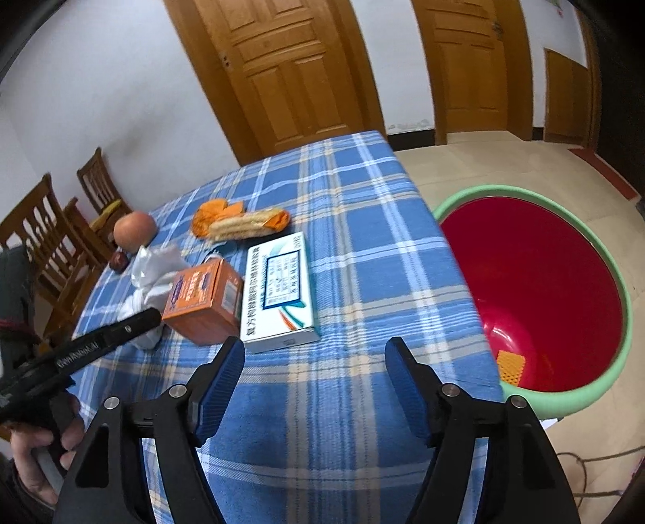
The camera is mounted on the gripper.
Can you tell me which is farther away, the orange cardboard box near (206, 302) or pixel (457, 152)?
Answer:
pixel (457, 152)
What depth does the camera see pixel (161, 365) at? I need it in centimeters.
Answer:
roughly 17.4 cm
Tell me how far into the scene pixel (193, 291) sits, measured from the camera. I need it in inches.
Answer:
roughly 5.9 in
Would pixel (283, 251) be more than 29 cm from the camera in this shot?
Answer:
no
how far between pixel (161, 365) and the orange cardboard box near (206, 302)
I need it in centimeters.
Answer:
roughly 9.5 cm
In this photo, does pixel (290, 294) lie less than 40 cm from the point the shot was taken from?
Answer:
yes
